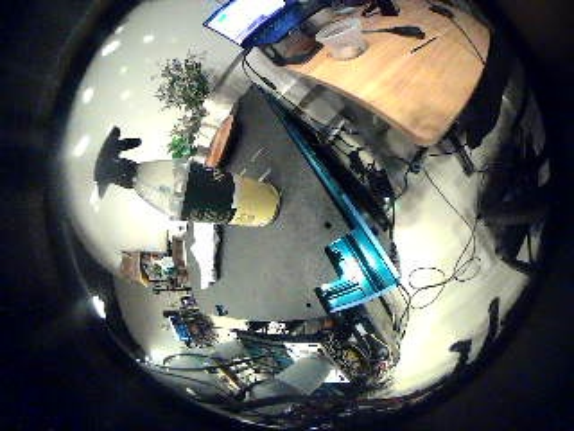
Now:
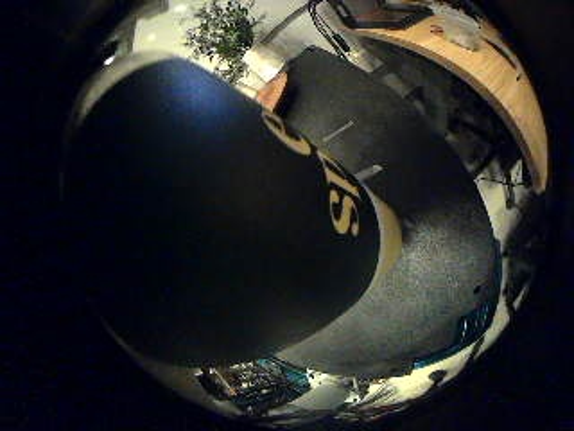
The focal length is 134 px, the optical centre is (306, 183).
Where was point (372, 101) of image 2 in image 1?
[271, 133]
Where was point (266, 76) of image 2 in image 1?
[221, 117]
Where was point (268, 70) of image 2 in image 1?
[222, 113]
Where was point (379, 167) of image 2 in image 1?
[270, 169]
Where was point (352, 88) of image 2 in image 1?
[265, 125]
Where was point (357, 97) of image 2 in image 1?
[266, 131]
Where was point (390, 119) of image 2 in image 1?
[276, 142]
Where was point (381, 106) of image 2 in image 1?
[274, 135]
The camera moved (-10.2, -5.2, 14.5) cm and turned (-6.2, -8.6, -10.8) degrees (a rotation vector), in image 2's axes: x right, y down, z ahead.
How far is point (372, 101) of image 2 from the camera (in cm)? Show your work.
In image 1: (271, 133)
Lens distortion: too large to triangulate
Depth by eye ≈ 15.5 cm
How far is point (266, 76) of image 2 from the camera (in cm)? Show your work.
In image 1: (221, 117)
Lens distortion: too large to triangulate
Depth by eye ≈ 35.8 cm
